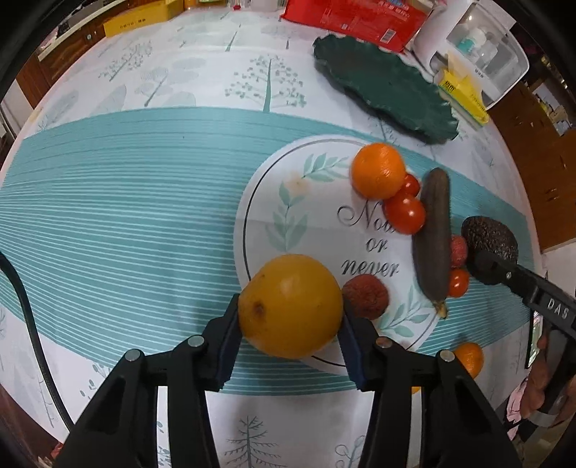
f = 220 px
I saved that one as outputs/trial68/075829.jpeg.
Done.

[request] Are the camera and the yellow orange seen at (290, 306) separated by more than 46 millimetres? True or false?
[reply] true
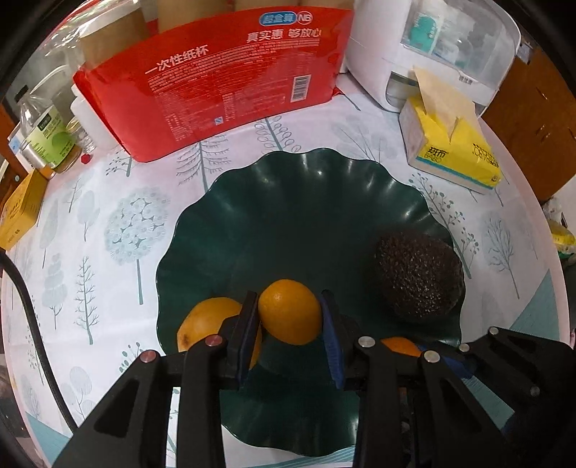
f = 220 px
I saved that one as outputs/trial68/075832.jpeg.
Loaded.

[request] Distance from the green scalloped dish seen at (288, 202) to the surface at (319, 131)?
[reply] about 112 millimetres
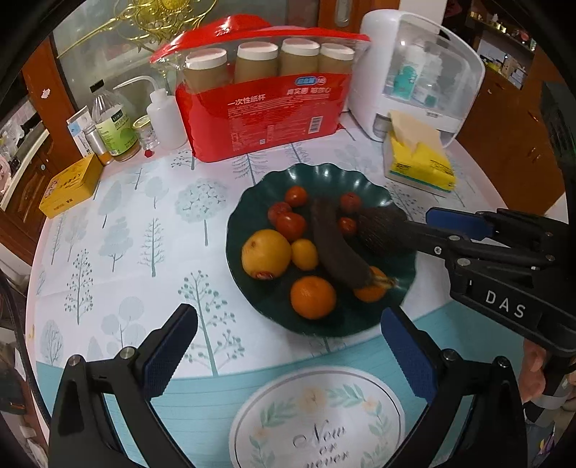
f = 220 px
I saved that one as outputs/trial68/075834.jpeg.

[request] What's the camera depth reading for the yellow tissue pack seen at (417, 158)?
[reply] about 299 millimetres
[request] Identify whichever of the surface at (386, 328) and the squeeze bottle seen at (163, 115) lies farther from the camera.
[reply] the squeeze bottle seen at (163, 115)
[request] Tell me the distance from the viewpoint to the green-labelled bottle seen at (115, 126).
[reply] about 287 millimetres
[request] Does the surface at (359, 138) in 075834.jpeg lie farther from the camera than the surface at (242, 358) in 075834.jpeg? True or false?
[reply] true
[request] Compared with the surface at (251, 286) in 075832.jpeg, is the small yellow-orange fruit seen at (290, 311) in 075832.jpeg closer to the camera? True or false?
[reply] true
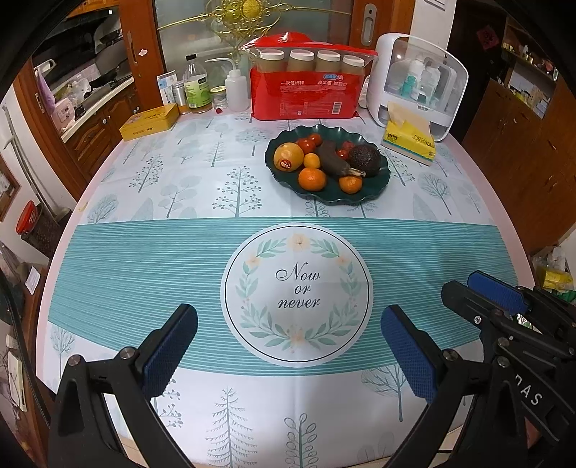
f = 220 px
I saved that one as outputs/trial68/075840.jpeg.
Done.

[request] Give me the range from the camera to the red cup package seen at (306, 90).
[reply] about 433 millimetres
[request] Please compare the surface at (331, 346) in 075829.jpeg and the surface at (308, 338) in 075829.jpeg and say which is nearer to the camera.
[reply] the surface at (308, 338) in 075829.jpeg
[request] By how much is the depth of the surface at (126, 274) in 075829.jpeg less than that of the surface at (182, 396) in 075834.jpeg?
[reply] 63 millimetres
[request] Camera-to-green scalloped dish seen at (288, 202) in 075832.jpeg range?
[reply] about 183 millimetres
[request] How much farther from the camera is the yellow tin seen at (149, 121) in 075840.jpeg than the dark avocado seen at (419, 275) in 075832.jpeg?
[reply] 358 millimetres
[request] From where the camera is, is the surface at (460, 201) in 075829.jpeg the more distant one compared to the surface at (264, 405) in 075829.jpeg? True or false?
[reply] true
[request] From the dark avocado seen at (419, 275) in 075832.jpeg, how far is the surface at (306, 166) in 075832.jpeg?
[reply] about 127 millimetres
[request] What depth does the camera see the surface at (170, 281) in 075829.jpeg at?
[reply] about 128 millimetres
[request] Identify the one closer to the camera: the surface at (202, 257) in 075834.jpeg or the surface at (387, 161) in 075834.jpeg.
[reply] the surface at (202, 257) in 075834.jpeg
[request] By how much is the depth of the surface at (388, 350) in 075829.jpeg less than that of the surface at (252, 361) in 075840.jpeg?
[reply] 166 millimetres
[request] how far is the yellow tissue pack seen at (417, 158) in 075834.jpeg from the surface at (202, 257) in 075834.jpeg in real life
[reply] about 361 millimetres
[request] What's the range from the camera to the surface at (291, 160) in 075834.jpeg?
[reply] about 356 millimetres
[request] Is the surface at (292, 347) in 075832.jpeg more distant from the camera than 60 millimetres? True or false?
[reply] true
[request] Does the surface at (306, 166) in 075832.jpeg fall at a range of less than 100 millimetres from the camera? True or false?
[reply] false
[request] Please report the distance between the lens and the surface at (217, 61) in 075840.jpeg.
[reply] about 438 millimetres
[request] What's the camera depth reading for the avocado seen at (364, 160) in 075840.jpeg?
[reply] about 351 millimetres
